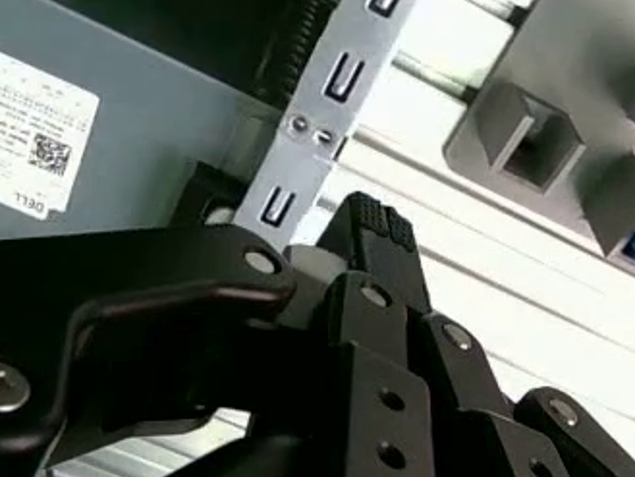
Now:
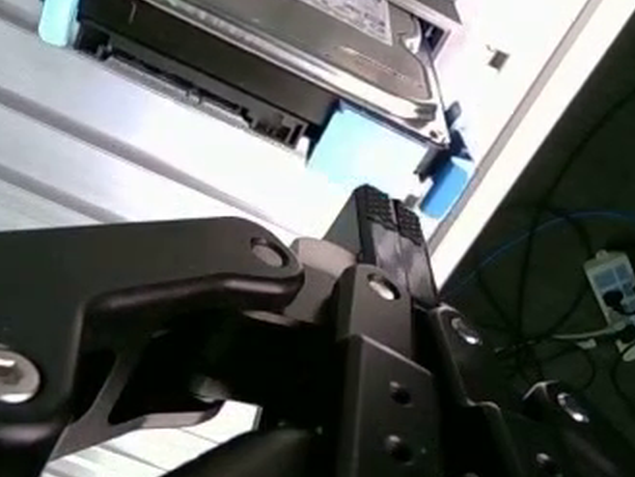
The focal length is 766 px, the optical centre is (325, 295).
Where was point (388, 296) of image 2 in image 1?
moved
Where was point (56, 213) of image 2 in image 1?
hidden
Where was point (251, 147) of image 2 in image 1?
[620, 358]
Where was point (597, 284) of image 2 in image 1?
out of view
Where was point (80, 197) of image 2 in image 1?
hidden
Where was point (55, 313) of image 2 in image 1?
on the gripper
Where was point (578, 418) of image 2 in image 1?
on the gripper
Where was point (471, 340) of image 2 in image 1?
on the gripper
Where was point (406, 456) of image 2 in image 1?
on the gripper
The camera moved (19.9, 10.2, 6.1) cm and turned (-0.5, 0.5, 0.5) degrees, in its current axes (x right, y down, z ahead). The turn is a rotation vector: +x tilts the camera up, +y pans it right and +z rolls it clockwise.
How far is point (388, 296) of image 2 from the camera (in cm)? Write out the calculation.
Match in image 1: it moved, so can't triangulate
Estimated depth ≈ 12.6 cm
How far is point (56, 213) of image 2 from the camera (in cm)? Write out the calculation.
Match in image 1: hidden, so can't triangulate
Estimated depth ≈ 39.7 cm
